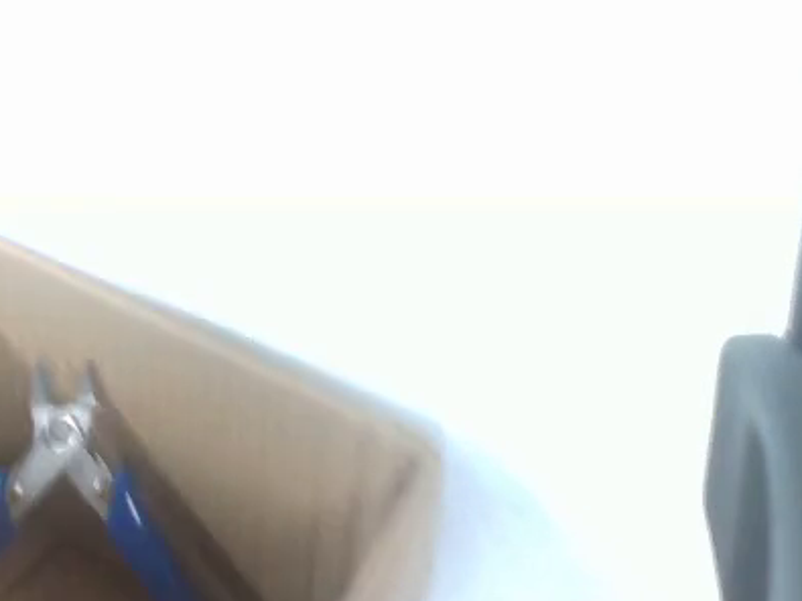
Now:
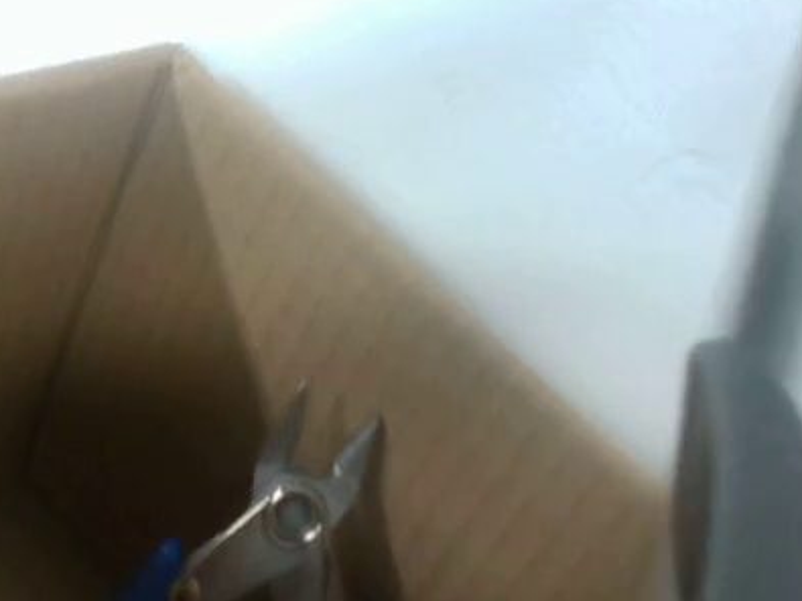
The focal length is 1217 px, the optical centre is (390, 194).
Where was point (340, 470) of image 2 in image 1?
[78, 395]
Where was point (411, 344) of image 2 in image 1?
[87, 317]
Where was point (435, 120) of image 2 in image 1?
[77, 178]
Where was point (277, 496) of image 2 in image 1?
[46, 421]
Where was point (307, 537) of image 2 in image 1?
[77, 442]
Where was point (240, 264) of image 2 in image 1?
out of view
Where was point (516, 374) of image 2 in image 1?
[140, 314]
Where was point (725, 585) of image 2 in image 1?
on the gripper
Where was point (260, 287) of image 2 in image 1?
[6, 313]
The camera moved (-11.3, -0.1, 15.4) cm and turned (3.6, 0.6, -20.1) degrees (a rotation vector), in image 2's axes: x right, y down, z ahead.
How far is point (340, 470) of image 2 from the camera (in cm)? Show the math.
Match in image 1: (78, 395)
Lens distortion: small
With the camera's turn undone = (78, 395) rotated by (-3.6, -0.6, 20.1) degrees = (-3, 350)
Parallax in x = -3 - 340 = -343 px
Pixels from centre = -3 - 390 = -393 px
Depth = (focal length × move right - pixels from centre × move ahead) / parallax = (1217 × (-11.3) - (-393) × 15.4) / (-343) = (-13752.1 - (-6052.2)) / (-343) = -7699.9 / (-343) = 22.4 cm
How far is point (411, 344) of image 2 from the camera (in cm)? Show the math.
Match in image 1: (87, 317)
Lens distortion: small
With the camera's turn undone = (87, 317) rotated by (-3.6, -0.6, 20.1) degrees = (35, 278)
Parallax in x = 35 - 411 = -376 px
Pixels from centre = 35 - 390 = -355 px
Depth = (focal length × move right - pixels from centre × move ahead) / parallax = (1217 × (-11.3) - (-355) × 15.4) / (-376) = (-13752.1 - (-5467)) / (-376) = -8285.1 / (-376) = 22.0 cm
